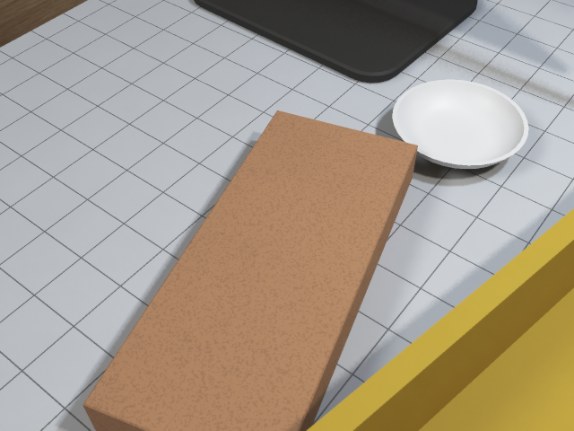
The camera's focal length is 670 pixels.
depth reading for the bowl at pixel (460, 123): 0.487 metres
depth reading for the spot at pixel (169, 404): 0.311 metres
depth reading for the spot at pixel (529, 365): 0.354 metres
depth reading for the spot at pixel (12, 79): 0.537 metres
depth reading for the spot at pixel (518, 358): 0.357 metres
